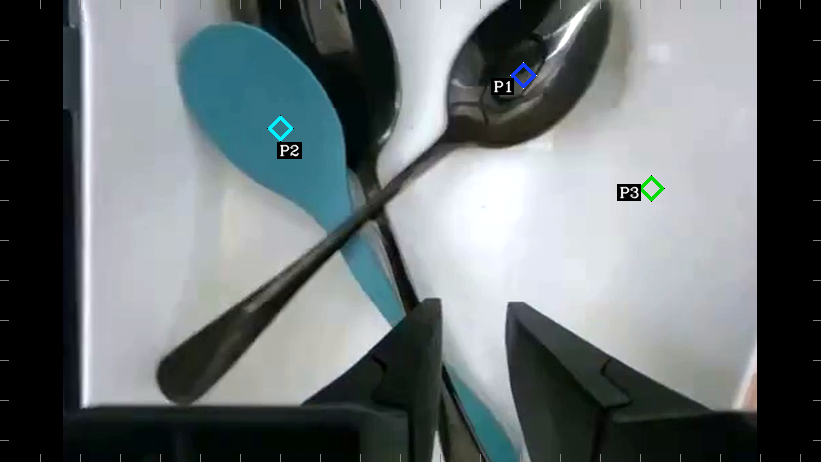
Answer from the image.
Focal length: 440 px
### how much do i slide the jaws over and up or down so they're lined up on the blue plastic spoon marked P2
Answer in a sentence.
I'd say 5.6 centimetres left and 4.3 centimetres up.

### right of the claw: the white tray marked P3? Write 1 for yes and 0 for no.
1

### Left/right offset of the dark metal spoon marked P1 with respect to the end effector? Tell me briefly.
Something like 1.4 centimetres right.

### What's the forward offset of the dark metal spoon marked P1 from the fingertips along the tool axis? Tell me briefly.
Still 3.9 centimetres.

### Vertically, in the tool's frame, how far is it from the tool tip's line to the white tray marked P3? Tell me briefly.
Around 2.2 centimetres up, I think.

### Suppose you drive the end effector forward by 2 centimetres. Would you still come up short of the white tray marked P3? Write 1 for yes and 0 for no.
1

